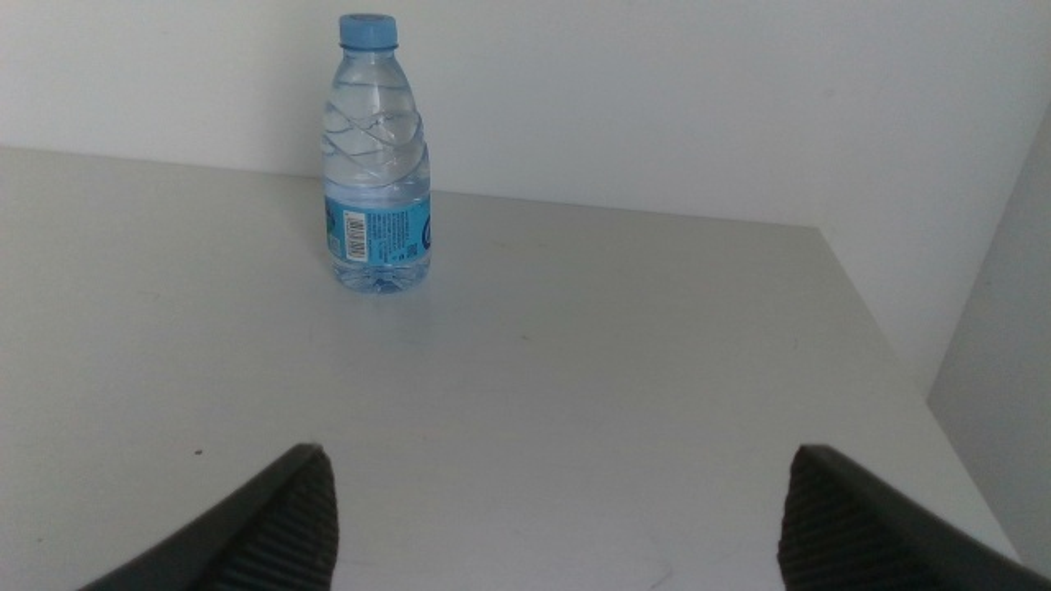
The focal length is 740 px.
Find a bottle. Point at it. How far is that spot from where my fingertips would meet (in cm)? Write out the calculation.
Where the fingertips would meet: at (560, 499), depth ≈ 11.9 cm
Bottle: at (373, 146), depth ≈ 44.9 cm
Forward = object depth - fingertip depth = 44.9 - 11.9 = 33.0 cm
Right of the fingertips ≈ -9.3 cm
Down from the fingertips ≈ -12.4 cm
Total distance = √(forward² + right² + down²) = √(33.0² + (-9.3)² + (-12.4)²) = 36.5 cm
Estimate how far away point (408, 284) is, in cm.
49.9
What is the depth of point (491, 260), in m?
0.554
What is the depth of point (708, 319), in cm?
49.9
